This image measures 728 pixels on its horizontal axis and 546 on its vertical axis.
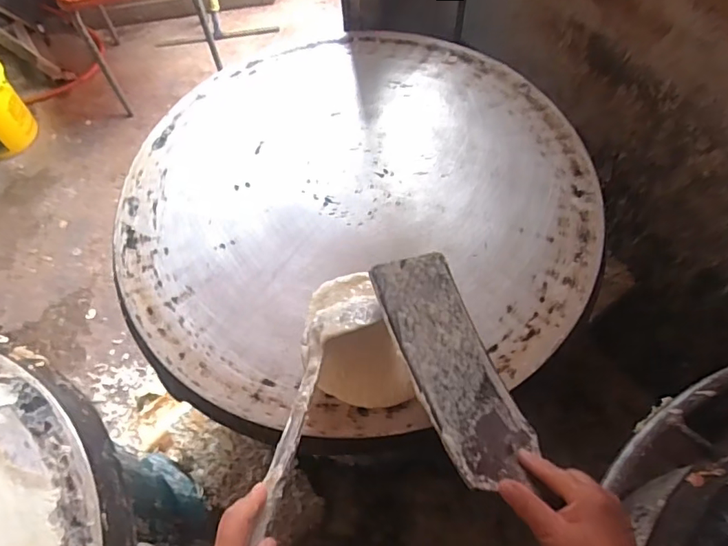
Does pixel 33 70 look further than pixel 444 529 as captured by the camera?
Yes

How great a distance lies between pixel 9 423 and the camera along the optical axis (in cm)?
57.9

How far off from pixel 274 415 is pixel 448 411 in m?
0.19

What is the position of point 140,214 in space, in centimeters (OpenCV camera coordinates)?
(-30.0, -7.9, 68.2)

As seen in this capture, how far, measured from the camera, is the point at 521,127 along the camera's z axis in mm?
728

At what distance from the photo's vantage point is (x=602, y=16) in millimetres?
816

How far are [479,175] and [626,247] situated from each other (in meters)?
0.55

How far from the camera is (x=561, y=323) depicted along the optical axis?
1.925 feet

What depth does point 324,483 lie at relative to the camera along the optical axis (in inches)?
46.77

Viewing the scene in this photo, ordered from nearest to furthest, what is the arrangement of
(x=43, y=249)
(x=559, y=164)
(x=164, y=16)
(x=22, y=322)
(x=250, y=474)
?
(x=559, y=164), (x=250, y=474), (x=22, y=322), (x=43, y=249), (x=164, y=16)

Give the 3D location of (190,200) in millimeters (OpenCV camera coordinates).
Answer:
(-236, -99, 693)

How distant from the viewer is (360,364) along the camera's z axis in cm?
55.9

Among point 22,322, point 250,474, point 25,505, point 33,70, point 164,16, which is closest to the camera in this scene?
point 25,505

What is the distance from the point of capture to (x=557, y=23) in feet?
2.92

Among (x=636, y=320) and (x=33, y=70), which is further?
(x=33, y=70)

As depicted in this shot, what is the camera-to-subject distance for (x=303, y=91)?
0.78 metres

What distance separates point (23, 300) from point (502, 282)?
1.46 meters

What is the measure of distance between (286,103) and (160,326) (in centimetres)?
37.9

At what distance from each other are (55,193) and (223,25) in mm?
922

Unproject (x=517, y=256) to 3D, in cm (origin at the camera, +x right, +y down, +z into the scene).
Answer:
(18.7, -2.1, 62.4)

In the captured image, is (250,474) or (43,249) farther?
(43,249)

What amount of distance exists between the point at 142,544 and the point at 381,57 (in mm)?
781

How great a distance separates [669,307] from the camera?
1074mm
